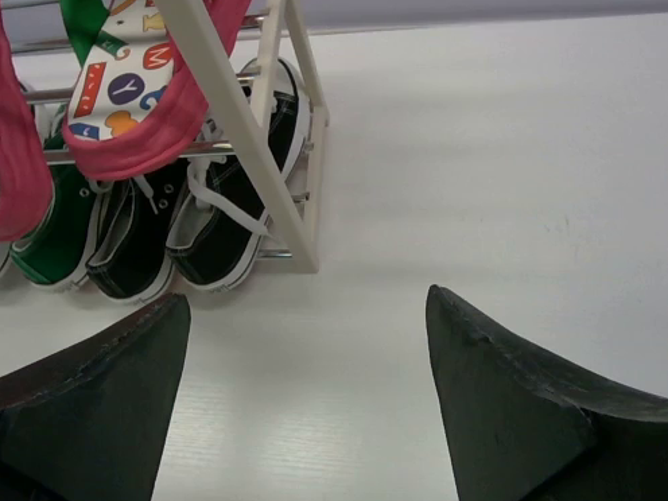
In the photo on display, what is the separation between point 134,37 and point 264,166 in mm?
120

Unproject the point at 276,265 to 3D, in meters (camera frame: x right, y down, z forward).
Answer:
(-0.055, 0.014, 0.507)

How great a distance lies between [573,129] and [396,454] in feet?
1.129

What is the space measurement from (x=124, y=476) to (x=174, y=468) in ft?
1.237

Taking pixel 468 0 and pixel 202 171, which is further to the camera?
pixel 468 0

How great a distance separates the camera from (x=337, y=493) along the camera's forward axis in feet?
1.354

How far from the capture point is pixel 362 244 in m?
0.500

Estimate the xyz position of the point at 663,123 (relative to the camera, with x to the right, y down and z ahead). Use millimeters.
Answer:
(310, -120, 499)

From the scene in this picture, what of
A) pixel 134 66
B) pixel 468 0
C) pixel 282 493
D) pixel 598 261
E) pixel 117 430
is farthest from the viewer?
pixel 468 0

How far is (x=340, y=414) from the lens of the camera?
17.23 inches

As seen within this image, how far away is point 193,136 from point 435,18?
0.396m

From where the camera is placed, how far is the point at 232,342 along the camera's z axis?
480 millimetres

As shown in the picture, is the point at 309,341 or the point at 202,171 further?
the point at 309,341

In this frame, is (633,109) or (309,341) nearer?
(309,341)

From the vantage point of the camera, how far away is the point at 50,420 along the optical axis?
2.97 inches

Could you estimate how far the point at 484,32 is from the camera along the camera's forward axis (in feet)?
1.924

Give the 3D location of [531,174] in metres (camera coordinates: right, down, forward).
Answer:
(0.185, -0.072, 0.501)

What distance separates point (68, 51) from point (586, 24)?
0.642 metres

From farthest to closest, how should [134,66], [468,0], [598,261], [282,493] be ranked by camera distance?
[468,0] → [598,261] → [282,493] → [134,66]

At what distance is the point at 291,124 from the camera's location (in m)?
0.506

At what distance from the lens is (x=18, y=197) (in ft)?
1.056

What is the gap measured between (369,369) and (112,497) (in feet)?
1.192

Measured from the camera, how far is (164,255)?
1.536 feet
